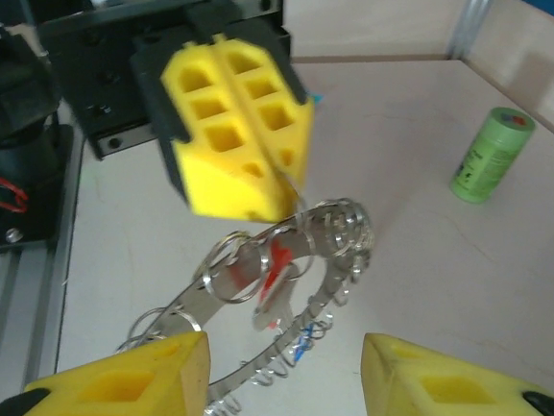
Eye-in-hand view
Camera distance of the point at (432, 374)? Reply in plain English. 2.7 inches.
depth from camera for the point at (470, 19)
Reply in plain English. Approximately 29.9 inches.
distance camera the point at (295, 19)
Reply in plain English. About 27.0 inches.
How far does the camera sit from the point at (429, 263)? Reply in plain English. That's 15.3 inches.
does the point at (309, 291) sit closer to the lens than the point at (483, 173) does Yes.
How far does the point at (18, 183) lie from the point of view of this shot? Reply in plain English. Roughly 14.9 inches from the viewpoint.
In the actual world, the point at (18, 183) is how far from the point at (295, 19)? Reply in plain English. I get 20.9 inches.
